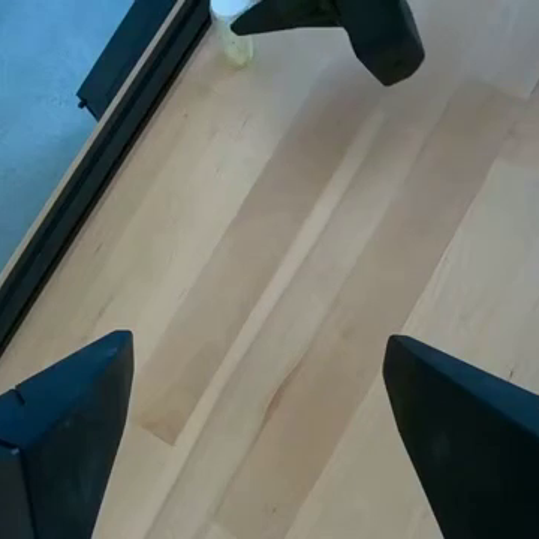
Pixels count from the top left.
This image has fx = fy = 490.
Operator: If the jaws kept going straight ahead, would they pass within 0.04 metres of the pale yellow bottle?
Robot: Nope.
Operator: Where along the depth axis is the pale yellow bottle, counting from the camera? Answer in a sentence.
Robot: It's roughly 0.358 metres from the lens.
